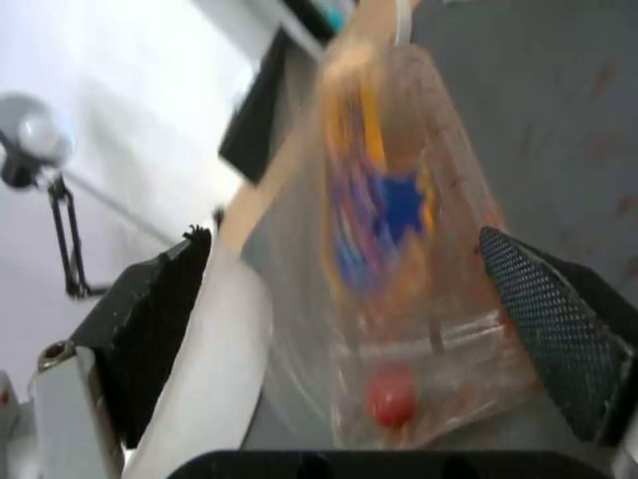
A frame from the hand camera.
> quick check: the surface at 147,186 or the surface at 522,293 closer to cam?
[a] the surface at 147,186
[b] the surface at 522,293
[b] the surface at 522,293
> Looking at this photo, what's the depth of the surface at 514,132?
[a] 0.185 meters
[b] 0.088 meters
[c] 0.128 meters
[a] 0.185 meters
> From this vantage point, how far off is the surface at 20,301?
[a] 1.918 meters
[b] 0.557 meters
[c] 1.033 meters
[c] 1.033 meters
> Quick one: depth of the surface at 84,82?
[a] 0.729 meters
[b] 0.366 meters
[a] 0.729 meters
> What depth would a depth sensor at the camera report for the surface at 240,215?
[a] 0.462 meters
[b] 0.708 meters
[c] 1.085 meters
[b] 0.708 meters
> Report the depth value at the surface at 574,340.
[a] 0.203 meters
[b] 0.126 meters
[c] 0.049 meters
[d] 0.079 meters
[d] 0.079 meters
